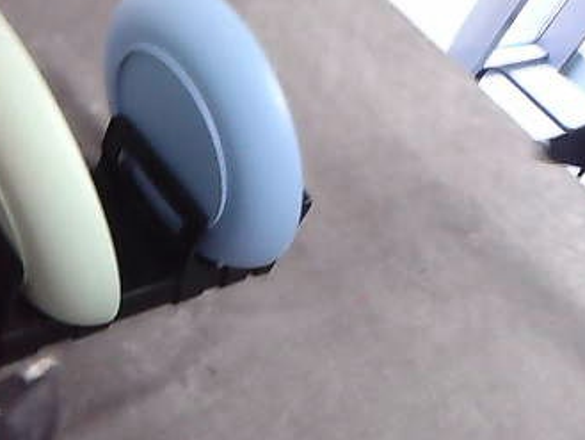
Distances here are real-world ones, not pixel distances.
Between the point at <320, 139> and the point at <201, 154>, what's the distance? Reply in plain English. Roughly 324mm.
I'm wondering how far the point at <192, 182> is from the point at <393, 179>. Reply in plain English. Straight line: 336mm.
Okay, the point at <393, 179> versus the point at <40, 175>: which one's closer to the camera? Reply in plain English. The point at <40, 175>.
Tell me if the point at <194, 366> is farther away than the point at <443, 20>. True or false? False
Work out whether the point at <320, 139> or the point at <192, 182> is the more distant one. Reply in plain English. The point at <320, 139> is farther.
Calculate the distance from the point at <443, 20> to the point at <40, 175>. Reply in plain English. Around 1459mm.
Give me the range from the camera to the point at <201, 154>. Reply in plain English. 486mm, roughly.
